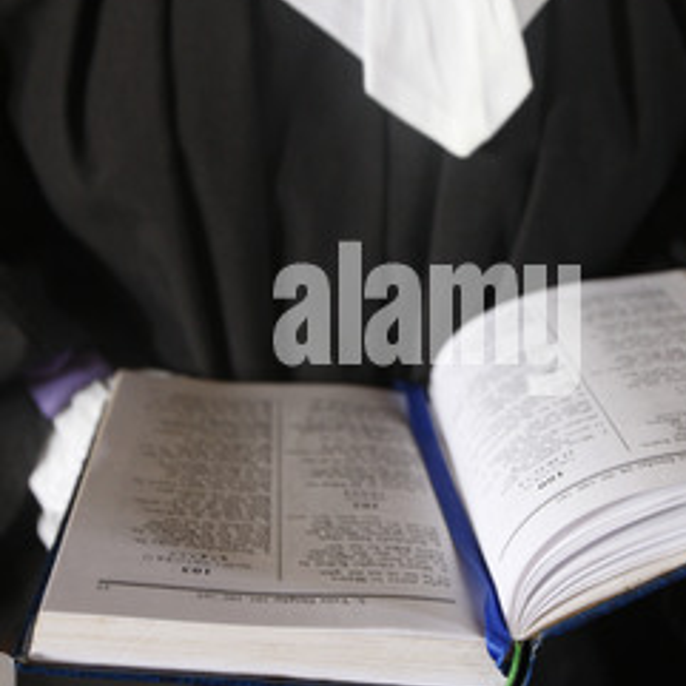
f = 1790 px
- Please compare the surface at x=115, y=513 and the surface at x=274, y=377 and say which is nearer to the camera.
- Should be the surface at x=115, y=513.
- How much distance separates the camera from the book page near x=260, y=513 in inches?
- Somewhere near 29.5 in.
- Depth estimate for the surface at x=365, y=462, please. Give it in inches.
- Depth: 31.3 in.
